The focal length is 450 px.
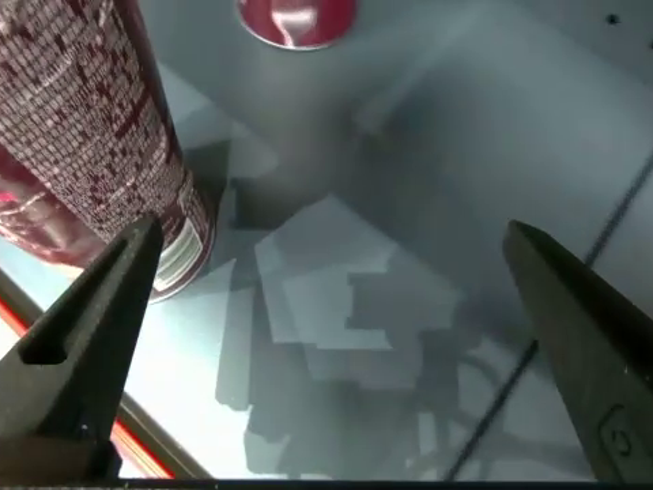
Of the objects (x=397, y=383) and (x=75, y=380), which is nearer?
(x=75, y=380)

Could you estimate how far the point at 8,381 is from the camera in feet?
0.22

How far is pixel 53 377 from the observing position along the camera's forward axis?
0.226 feet

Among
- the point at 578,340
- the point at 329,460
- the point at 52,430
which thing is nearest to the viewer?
the point at 52,430

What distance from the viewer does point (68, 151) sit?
9.5 cm

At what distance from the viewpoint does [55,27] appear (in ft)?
0.24

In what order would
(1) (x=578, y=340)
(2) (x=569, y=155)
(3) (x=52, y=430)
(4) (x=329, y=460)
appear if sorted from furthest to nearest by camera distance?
(2) (x=569, y=155) → (4) (x=329, y=460) → (1) (x=578, y=340) → (3) (x=52, y=430)

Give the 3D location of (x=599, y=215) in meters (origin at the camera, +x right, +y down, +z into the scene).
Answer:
(0.139, -0.015, 0.233)

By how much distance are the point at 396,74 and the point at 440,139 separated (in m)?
0.05

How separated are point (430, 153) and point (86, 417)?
0.664ft

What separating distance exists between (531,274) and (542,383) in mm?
116

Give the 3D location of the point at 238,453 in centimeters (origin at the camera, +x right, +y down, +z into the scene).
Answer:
(-3.5, 8.3, 17.5)

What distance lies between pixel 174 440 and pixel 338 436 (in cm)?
6.6

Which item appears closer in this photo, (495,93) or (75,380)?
(75,380)

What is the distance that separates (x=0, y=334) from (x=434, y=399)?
18.8 centimetres

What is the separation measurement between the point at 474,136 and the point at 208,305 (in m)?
0.16

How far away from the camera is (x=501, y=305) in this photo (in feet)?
0.69

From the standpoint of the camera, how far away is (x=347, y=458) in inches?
7.04

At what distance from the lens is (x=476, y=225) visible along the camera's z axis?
22.3cm

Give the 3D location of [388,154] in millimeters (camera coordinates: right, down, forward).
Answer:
(32, -47, 232)

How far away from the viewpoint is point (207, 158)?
0.22 metres

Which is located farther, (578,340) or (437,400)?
(437,400)

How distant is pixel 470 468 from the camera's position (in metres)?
0.18
